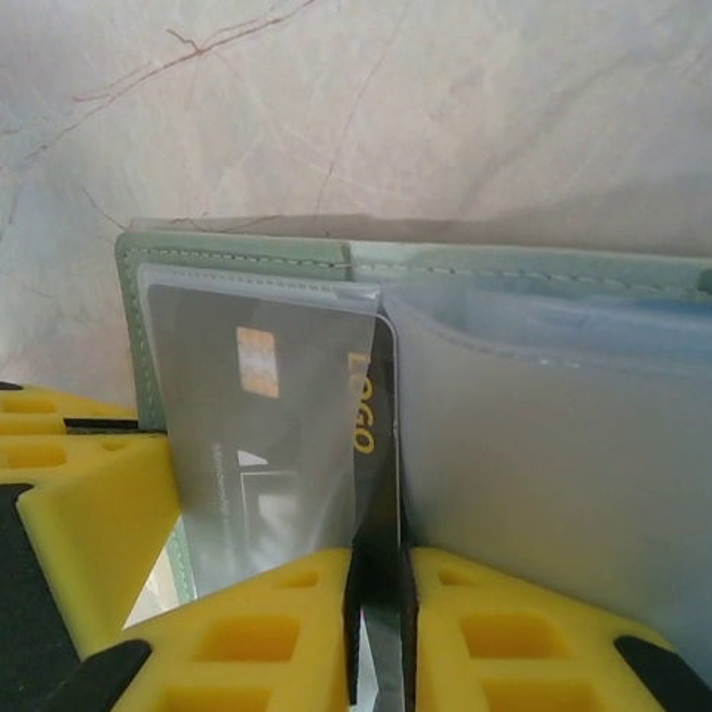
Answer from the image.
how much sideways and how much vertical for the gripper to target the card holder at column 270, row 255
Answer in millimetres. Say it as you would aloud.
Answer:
Seventeen millimetres left, then forty-six millimetres up.
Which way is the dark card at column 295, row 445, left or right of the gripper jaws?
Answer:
Left.
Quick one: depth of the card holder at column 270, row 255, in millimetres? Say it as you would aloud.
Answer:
Ninety-four millimetres.
